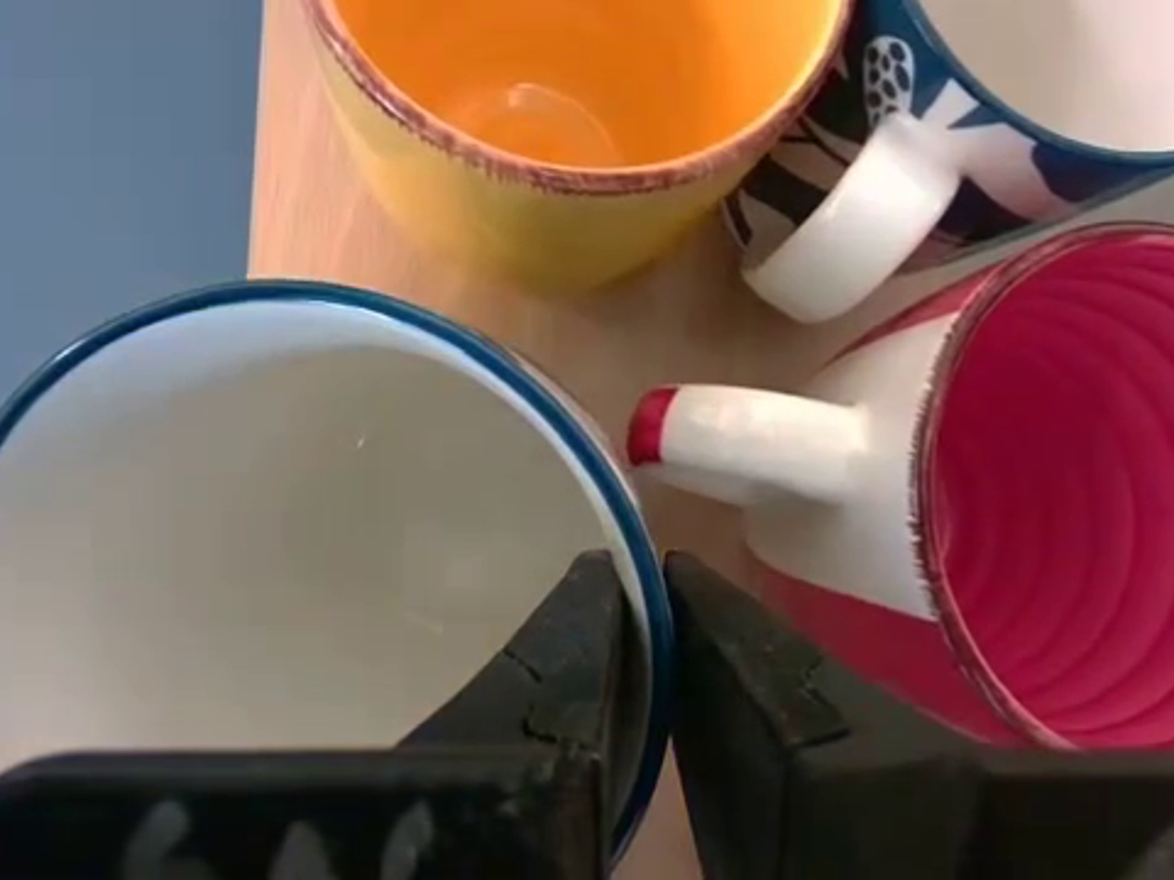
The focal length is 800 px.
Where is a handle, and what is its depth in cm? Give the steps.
Pixel: (849, 245)
Edge pixels: (785, 311), (935, 143)
Apparent size = √((935 - 785)² + (311 - 143)²) = 225 px
Actual size ≈ 3.9 cm
Distance = focal length × actual size / apparent size = 800 × 3.9 / 225 = 13.9 cm
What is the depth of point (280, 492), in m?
0.133
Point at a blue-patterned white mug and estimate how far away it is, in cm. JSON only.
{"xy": [1004, 111], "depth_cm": 12.1}
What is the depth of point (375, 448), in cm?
13.7
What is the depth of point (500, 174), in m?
0.112
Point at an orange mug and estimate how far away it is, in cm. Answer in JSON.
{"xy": [556, 121], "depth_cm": 20.6}
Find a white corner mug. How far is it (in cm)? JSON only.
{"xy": [292, 490], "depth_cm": 13.5}
